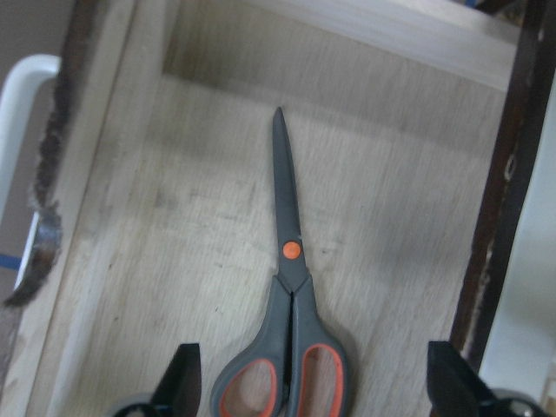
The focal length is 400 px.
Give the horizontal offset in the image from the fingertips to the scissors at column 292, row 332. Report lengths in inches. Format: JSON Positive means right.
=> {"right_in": -0.2}
